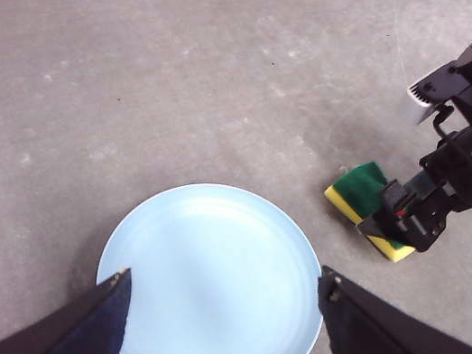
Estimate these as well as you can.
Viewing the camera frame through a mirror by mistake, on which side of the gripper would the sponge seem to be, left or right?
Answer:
left
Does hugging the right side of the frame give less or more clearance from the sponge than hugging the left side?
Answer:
less
